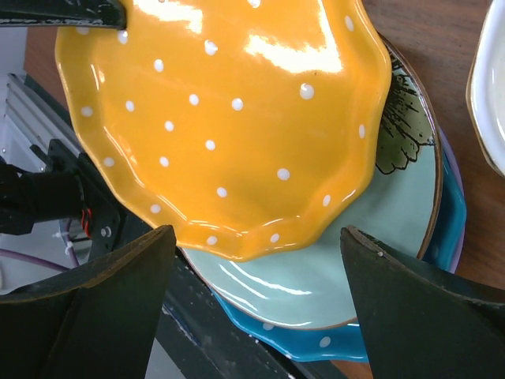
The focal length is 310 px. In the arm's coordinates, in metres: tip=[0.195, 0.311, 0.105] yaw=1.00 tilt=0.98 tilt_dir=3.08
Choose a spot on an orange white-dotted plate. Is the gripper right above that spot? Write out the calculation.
Orange white-dotted plate: pixel (225, 114)
Spot straight below the gripper: (296, 221)
Gap right in the image ~ -0.034 m
Gap up in the image ~ 0.061 m
Image right, in the arm's axes = (cos(yaw), sin(yaw)) = (cos(1.00), sin(1.00)) = (0.540, 0.841)
Image up, in the arm's axes = (-sin(yaw), cos(yaw)) = (-0.841, 0.540)
Move = gap right * image right + gap up * image up = -0.034 * (0.540, 0.841) + 0.061 * (-0.841, 0.540) = (-0.070, 0.004) m
Target = tip + move = (0.195, 0.311) + (-0.070, 0.004) = (0.125, 0.315) m
Length of the move = sqrt((-0.070)**2 + 0.004**2) = 0.070 m
Lined up (within 0.02 m)? 0.070 >= 0.02, so no
